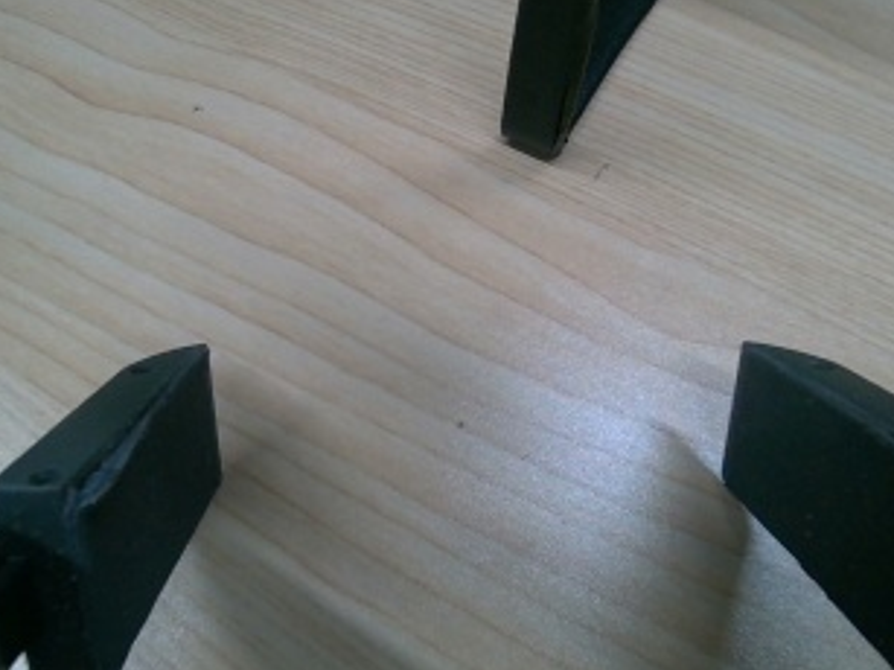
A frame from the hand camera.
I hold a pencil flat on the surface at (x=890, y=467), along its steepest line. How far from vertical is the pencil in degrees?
4
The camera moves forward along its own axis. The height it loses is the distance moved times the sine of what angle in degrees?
62
